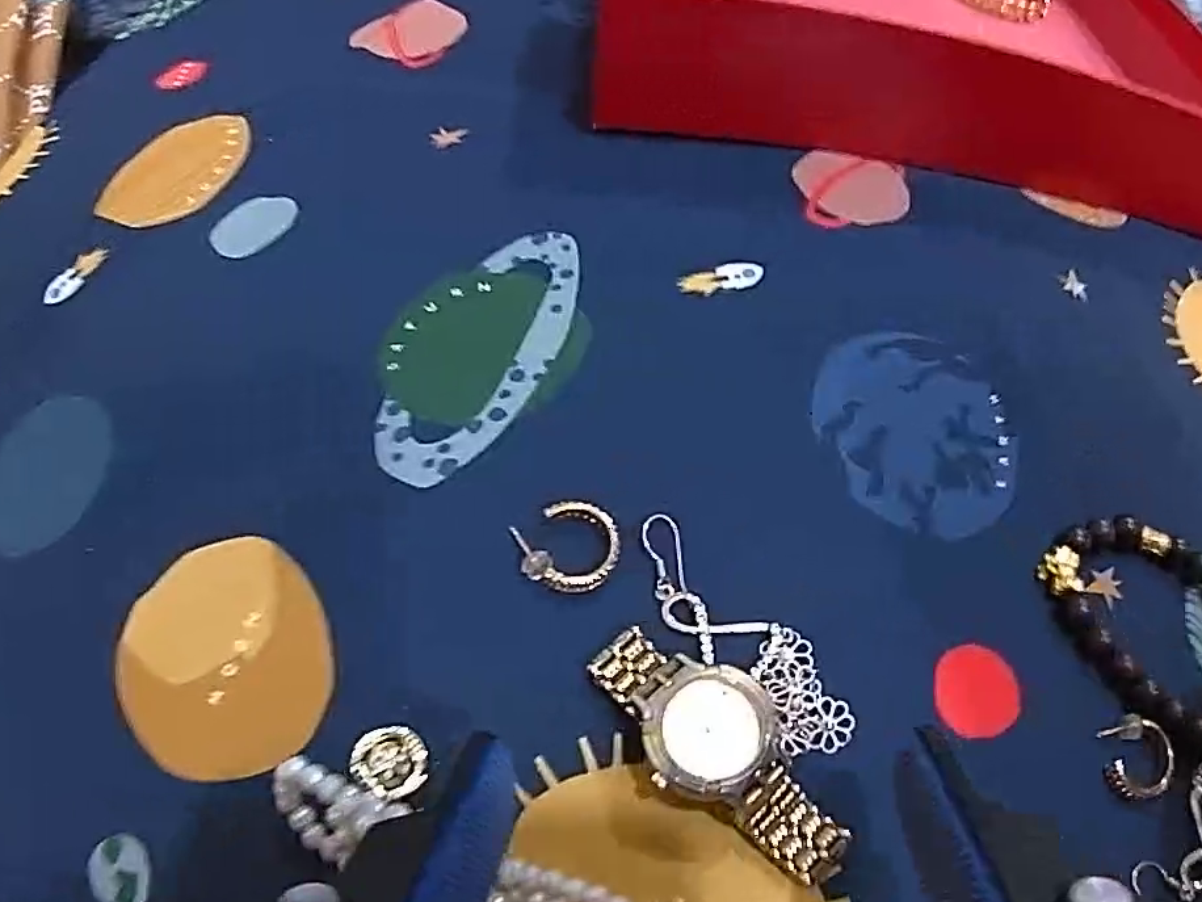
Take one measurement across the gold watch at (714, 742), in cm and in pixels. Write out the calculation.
Actual size ≈ 5.1 cm
Edges: (654, 644), (802, 884)
Apparent size = √((802 - 654)² + (884 - 644)²) = 282 px
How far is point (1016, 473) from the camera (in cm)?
17.7
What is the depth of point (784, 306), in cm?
18.8
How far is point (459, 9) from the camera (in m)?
0.240
